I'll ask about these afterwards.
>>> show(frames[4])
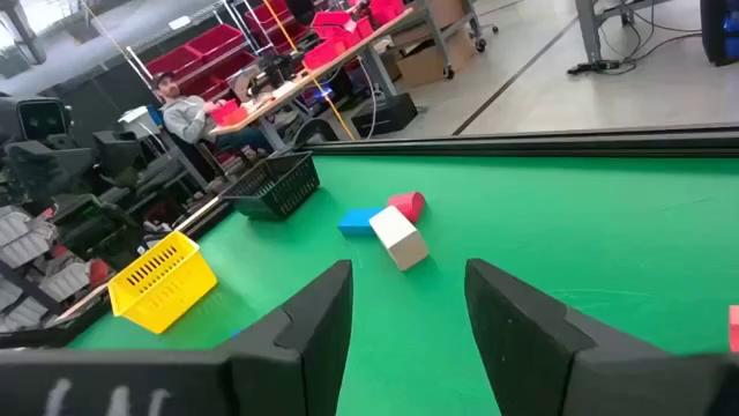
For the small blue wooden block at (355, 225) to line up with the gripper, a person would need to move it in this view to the right.
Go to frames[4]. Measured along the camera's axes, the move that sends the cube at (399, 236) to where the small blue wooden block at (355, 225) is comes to 4.2 centimeters left, 0.6 centimeters up and 8.2 centimeters forward.
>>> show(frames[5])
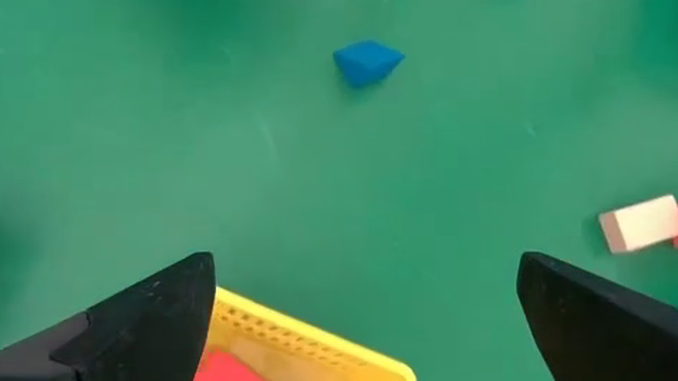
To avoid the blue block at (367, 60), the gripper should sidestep left.
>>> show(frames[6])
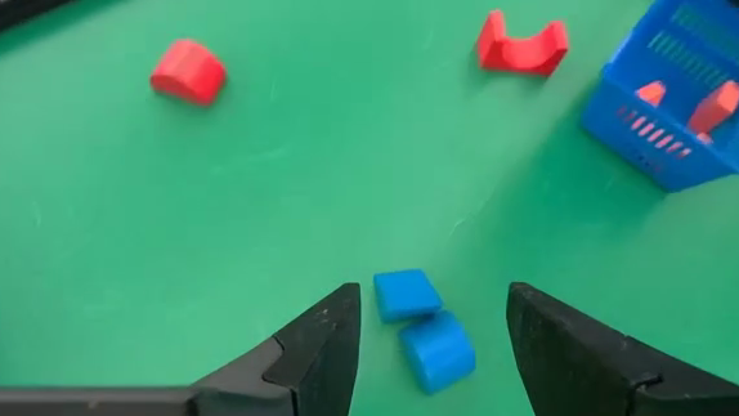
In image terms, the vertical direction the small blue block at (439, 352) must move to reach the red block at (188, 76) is up.
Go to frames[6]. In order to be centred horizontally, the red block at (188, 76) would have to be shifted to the right.
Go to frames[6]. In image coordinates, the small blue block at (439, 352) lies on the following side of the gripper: right.
